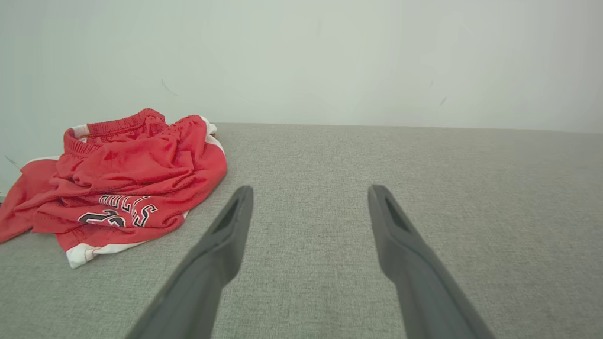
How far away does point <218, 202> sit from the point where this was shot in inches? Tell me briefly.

Roughly 10.9 inches from the viewpoint.

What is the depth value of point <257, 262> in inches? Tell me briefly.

Somewhere near 8.5 inches.

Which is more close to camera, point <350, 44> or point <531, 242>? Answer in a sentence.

It's point <531, 242>.

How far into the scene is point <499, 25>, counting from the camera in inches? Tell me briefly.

Depth: 20.8 inches.

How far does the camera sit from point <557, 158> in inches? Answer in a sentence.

It's 13.7 inches away.

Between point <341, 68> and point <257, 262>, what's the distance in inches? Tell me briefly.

Just about 18.3 inches.

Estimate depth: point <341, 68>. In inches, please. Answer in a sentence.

It's 22.6 inches away.

